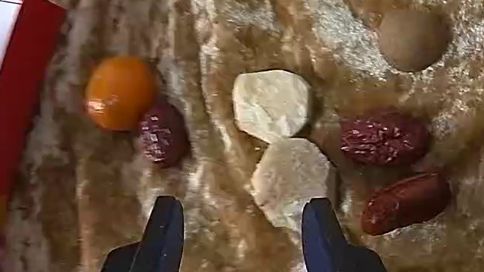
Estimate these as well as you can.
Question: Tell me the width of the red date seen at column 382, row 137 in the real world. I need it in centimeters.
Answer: Looks like 1.8 cm.

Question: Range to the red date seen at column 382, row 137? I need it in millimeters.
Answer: Looks like 143 mm.

